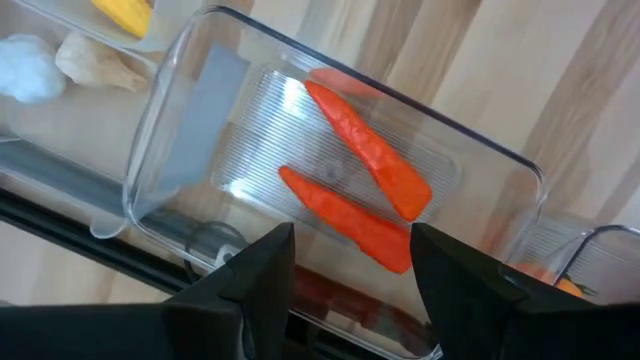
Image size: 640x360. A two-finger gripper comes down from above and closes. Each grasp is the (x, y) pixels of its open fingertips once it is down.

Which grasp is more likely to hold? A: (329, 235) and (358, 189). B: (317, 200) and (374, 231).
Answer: A

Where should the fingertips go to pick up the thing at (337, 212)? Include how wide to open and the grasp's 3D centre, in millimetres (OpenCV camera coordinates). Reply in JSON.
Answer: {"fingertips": [[331, 236], [356, 189]], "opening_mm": 51, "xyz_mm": [19, 28, 303]}

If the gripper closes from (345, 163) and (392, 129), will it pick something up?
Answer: Yes

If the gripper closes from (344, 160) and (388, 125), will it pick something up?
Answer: Yes

